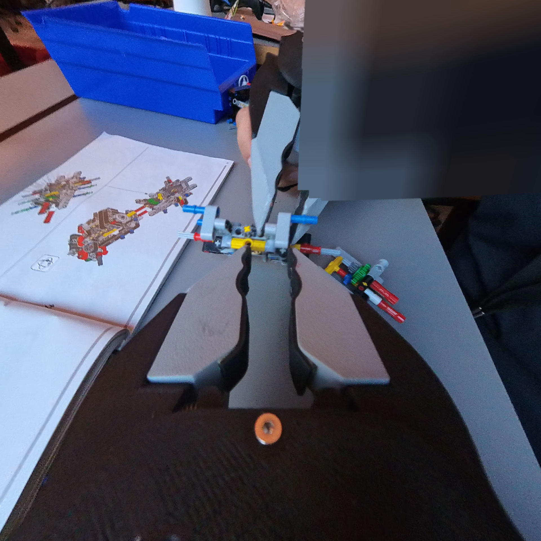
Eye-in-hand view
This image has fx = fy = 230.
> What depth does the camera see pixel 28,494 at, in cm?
11.3 centimeters
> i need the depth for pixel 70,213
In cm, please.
23.6 centimeters
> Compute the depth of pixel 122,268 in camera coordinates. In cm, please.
20.2 centimeters
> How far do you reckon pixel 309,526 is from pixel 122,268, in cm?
21.9 centimeters
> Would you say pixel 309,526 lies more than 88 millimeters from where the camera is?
No
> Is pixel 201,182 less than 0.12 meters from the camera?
No
